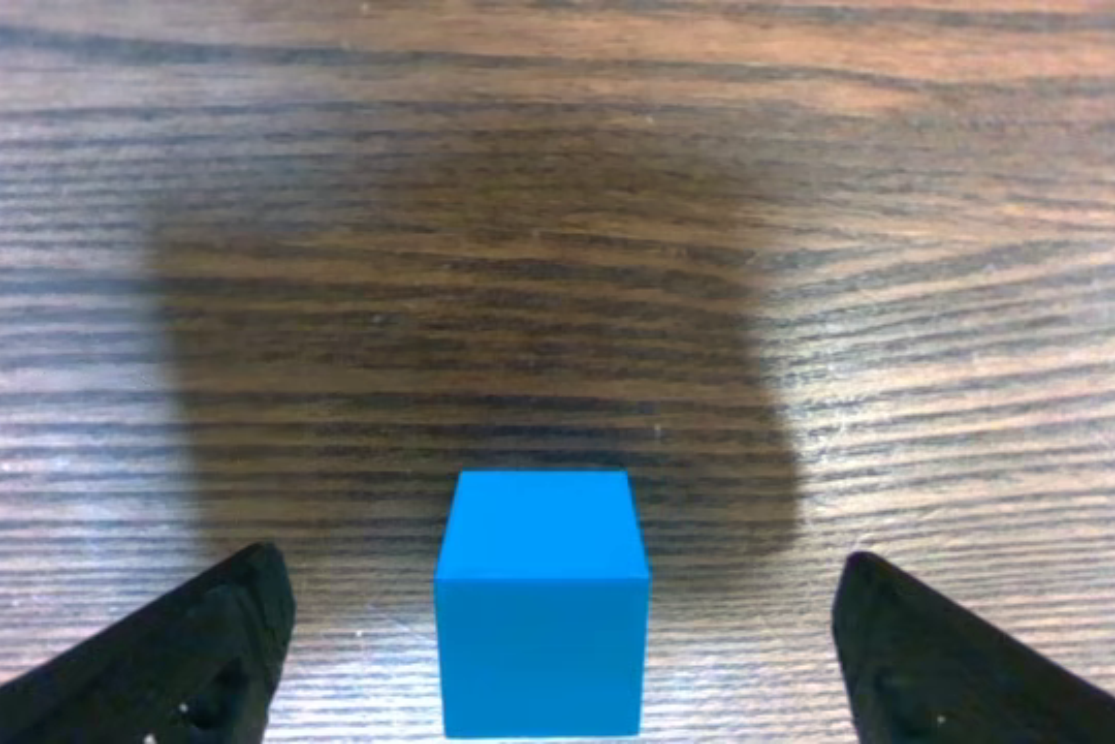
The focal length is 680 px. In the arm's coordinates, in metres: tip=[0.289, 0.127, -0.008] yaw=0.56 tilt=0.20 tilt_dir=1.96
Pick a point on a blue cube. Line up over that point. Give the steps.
Blue cube: at (544, 606)
Where the gripper would land: (560, 587)
Offset right in the picture ≈ -0.003 m
Offset up in the picture ≈ 0.009 m, after correcting for the viewing angle (in raw pixels, the point is below the landing spot)
Picture right, in the arm's axes = (cos(yaw), sin(yaw)) = (cos(0.56), sin(0.56)) = (0.847, 0.531)
Picture up, in the arm's axes = (-sin(yaw), cos(yaw)) = (-0.531, 0.847)
Move = offset right × picture right + offset up × picture up = -0.003 × (0.847, 0.531) + 0.009 × (-0.531, 0.847) = (-0.007, 0.006) m
New position = tip + move = (0.289, 0.127) + (-0.007, 0.006) = (0.282, 0.133) m
Distance to move = √((-0.007)² + 0.006²) = 0.009 m
Lined up before moving (within 0.02 m)? 0.009 < 0.02, so yes
